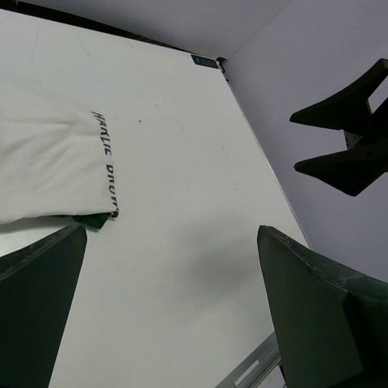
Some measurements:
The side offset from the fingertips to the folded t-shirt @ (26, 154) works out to 19.7 centimeters left.
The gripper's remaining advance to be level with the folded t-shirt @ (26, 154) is 21.8 centimeters.
